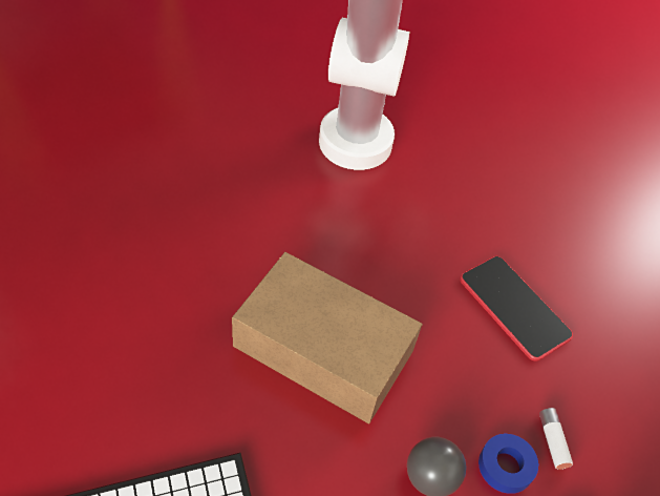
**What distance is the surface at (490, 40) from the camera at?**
The camera is separated from the surface at (490, 40) by 1390 mm.

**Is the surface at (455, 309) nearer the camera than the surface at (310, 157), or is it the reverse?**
Between the surface at (455, 309) and the surface at (310, 157), the lens is nearest to the surface at (455, 309).

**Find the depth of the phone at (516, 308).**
The scene depth at the phone at (516, 308) is 1013 mm.

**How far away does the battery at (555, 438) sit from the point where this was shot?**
The battery at (555, 438) sits 887 mm from the camera.

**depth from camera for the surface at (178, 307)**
Relative to the camera, the surface at (178, 307) sits at a depth of 978 mm.

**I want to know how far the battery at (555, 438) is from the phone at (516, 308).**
The vector from the battery at (555, 438) to the phone at (516, 308) has a length of 194 mm.

